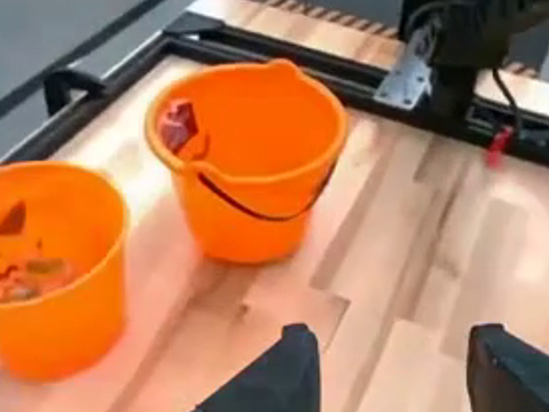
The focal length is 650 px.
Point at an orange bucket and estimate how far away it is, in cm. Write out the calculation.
Location: (31, 220)
Endpoints: (19, 163), (19, 374)
Apparent span = 374 - 163 = 211 px
True span: about 16.4 cm
Depth = focal length * true span / apparent span = 650 * 16.4 / 211 = 50.5 cm
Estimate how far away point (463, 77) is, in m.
0.74
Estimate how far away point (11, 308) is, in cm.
42.0
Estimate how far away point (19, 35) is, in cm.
249.1
